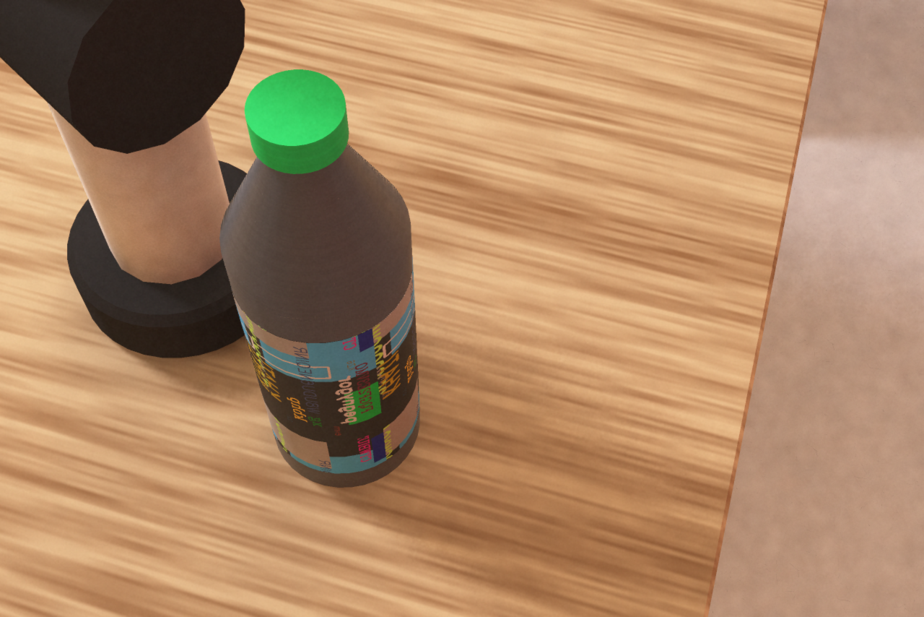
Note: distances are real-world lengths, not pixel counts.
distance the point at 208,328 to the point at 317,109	19.8 cm
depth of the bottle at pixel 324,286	38.0 cm
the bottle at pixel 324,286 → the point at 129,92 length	9.7 cm
